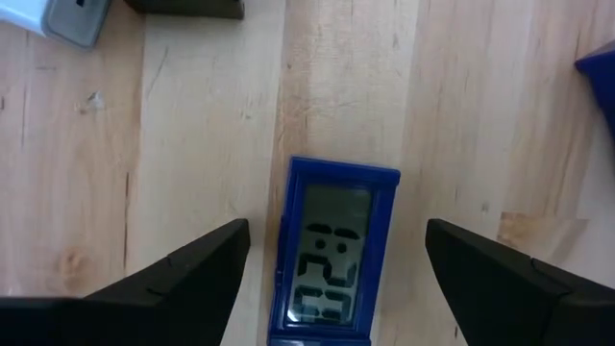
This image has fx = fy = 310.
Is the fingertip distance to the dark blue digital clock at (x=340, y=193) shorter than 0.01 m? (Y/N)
N
